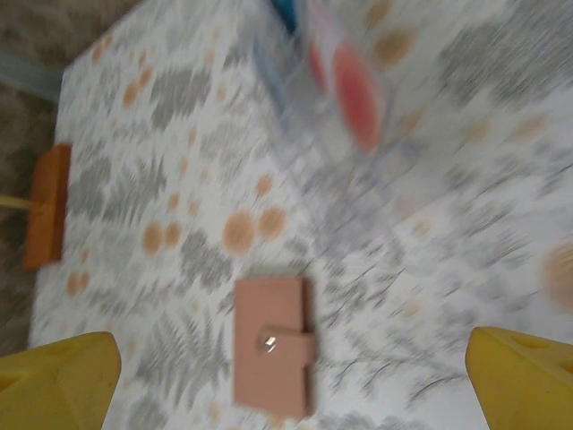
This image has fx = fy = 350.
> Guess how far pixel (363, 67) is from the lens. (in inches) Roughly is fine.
6 in
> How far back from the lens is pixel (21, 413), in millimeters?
62 mm
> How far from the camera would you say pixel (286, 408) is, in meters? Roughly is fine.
0.26 m
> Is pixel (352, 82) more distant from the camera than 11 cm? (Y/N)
Y
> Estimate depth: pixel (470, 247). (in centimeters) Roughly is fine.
22 cm
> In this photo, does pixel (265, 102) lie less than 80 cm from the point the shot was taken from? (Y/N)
Y
